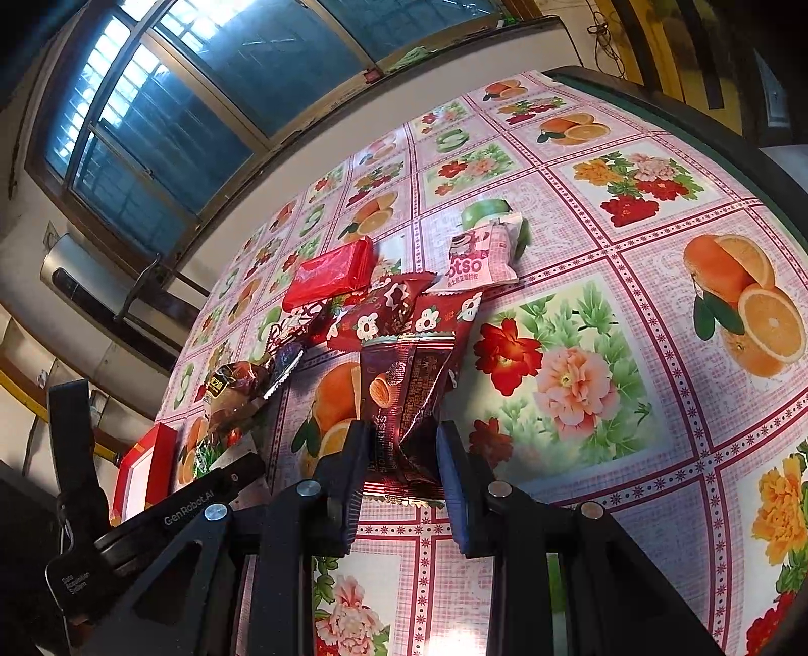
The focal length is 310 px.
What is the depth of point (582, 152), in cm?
18.8
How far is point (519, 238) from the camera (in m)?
0.179
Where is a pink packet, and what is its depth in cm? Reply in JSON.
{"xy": [481, 251], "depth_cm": 15.9}
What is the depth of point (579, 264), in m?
0.144
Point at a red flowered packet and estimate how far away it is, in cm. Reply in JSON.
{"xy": [385, 311], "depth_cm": 18.3}
